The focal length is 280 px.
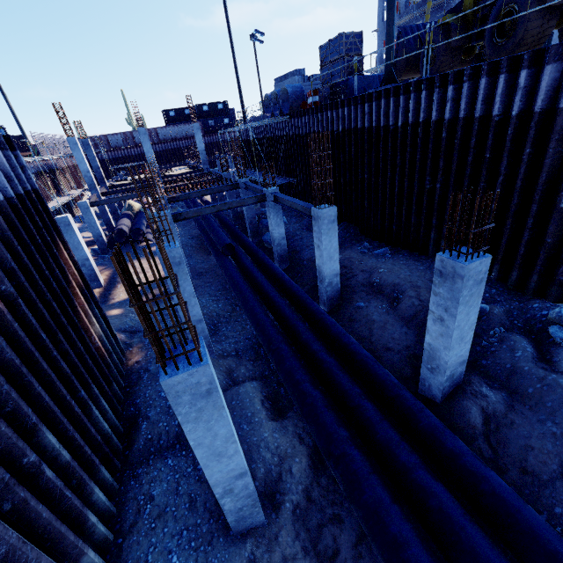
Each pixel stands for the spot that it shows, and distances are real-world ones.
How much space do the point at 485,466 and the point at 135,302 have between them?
232 inches

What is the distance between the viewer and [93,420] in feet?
21.3

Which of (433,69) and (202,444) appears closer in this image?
(202,444)

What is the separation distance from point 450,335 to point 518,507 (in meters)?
2.64

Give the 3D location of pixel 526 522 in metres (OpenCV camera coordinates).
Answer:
(3.41, 3.37, 3.92)

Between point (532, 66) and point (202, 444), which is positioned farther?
point (532, 66)

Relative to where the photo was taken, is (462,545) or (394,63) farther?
(394,63)

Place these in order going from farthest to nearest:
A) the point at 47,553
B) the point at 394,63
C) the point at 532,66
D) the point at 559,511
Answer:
the point at 394,63 → the point at 532,66 → the point at 559,511 → the point at 47,553

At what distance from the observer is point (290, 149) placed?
1964 centimetres

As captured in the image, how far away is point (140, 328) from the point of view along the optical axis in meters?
11.5

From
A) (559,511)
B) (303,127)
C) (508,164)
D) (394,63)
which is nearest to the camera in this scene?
(559,511)

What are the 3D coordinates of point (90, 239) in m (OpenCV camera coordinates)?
(-16.23, -3.54, 23.88)

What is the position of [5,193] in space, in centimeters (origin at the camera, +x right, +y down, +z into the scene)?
(-576, -183, 588)

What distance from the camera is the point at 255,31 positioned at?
3828 cm

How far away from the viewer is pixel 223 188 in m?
17.4

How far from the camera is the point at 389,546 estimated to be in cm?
396

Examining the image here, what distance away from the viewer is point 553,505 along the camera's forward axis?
4918mm

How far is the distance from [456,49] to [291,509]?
16662mm

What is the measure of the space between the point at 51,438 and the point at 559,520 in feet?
28.7

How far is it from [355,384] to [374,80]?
49.6 ft

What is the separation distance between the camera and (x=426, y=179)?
33.4 ft

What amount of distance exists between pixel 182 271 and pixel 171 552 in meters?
6.09

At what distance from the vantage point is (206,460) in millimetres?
4223
